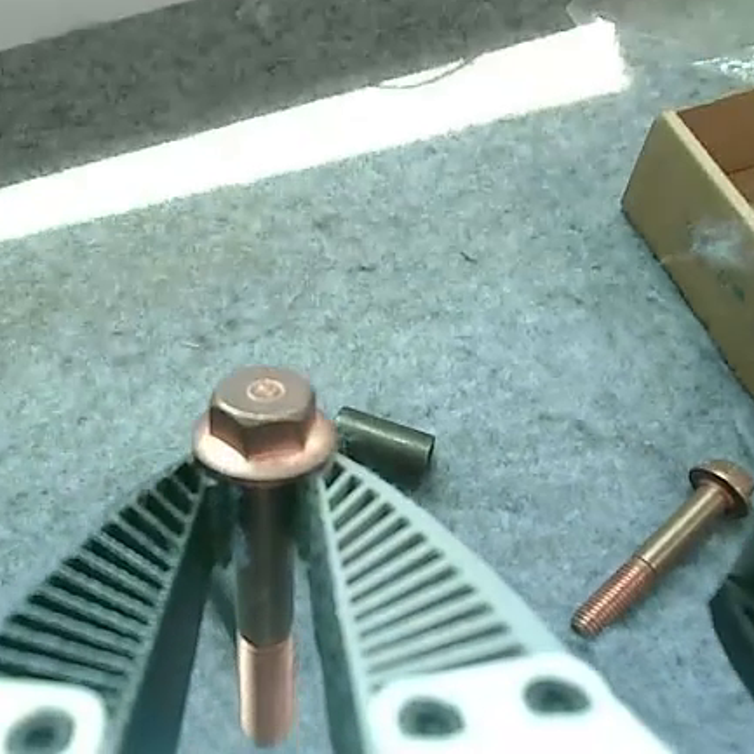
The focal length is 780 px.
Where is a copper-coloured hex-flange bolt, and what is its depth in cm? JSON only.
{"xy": [725, 484], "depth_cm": 25.1}
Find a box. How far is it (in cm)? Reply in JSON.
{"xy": [737, 136], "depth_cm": 31.0}
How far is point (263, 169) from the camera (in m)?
0.36
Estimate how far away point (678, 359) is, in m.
0.29
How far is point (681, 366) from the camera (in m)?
0.29
